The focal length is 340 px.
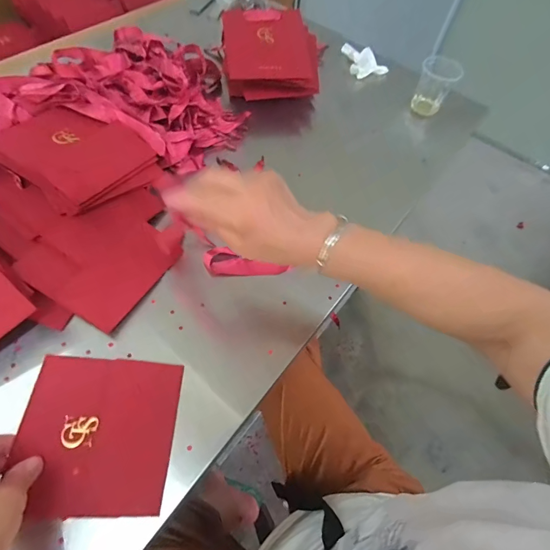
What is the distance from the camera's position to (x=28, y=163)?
1.386 ft

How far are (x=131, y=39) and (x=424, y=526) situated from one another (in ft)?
2.855

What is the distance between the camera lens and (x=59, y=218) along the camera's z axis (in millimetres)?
425

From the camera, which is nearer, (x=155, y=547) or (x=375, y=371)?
(x=155, y=547)

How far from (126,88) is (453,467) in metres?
1.290

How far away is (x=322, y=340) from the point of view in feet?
4.008

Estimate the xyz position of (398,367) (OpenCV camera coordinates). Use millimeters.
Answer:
(430, 322, 1187)

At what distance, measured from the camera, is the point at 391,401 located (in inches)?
46.24

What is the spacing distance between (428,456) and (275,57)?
46.67 inches

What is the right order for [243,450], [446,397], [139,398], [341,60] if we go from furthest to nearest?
1. [446,397]
2. [243,450]
3. [341,60]
4. [139,398]

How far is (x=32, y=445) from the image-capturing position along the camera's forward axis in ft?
1.038

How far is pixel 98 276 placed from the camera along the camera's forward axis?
0.407 metres

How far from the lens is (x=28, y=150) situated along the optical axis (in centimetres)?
42.9

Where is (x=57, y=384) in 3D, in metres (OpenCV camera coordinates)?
(-0.219, 0.110, 0.343)

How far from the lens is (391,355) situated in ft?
3.929

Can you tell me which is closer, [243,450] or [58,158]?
[58,158]

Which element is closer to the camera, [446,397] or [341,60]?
[341,60]

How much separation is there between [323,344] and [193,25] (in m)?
1.000

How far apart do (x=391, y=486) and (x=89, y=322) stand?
0.441 meters

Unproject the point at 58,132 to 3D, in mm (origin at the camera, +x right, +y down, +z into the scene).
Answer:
(-286, -188, 450)

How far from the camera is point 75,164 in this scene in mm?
445

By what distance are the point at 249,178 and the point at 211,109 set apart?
37.8 centimetres

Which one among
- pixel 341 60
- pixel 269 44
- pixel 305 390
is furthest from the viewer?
pixel 341 60
